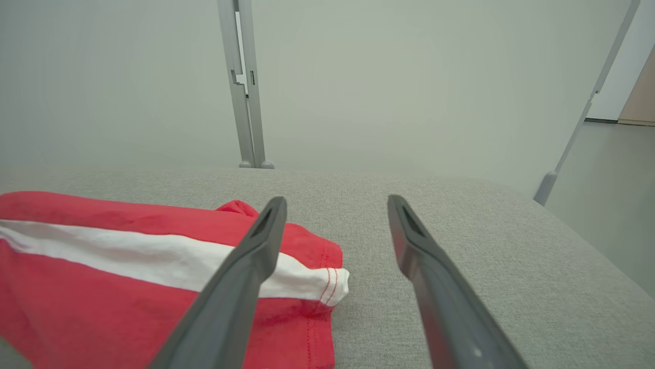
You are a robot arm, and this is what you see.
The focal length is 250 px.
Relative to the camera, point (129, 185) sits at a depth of 0.386 m.
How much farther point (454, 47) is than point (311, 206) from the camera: 0.297 m.
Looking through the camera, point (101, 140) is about 0.761 m away.
